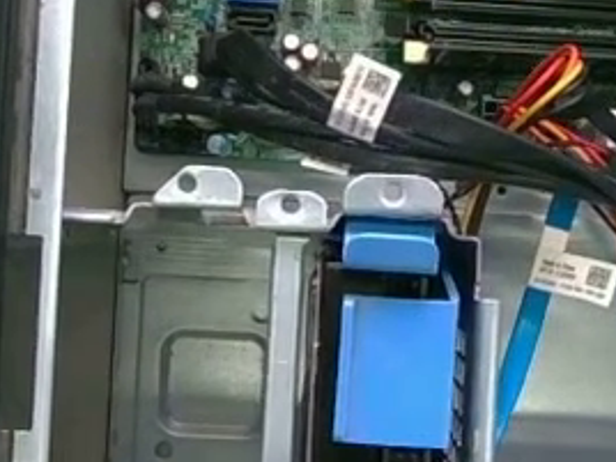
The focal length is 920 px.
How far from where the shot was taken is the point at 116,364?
319 mm

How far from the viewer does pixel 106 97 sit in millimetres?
268

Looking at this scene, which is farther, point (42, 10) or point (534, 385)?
point (534, 385)

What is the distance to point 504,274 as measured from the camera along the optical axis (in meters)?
0.31

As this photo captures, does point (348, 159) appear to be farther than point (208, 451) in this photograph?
No

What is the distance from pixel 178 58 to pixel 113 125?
0.04m

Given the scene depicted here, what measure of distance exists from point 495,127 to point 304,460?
100 mm

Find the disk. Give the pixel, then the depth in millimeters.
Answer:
(394, 366), 163 millimeters

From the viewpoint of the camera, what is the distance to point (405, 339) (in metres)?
0.16

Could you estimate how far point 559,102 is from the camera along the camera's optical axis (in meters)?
0.24

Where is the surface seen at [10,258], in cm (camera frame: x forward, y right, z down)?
(14.9, -4.8, 0.4)

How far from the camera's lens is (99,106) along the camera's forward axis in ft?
0.84

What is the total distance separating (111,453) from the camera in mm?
319

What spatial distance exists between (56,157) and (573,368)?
22.0cm

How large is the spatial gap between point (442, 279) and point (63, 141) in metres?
0.07

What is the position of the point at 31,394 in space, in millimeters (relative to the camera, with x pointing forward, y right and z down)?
(153, -45, 27)

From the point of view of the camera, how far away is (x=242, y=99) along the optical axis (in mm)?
253

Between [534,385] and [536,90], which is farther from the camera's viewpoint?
[534,385]
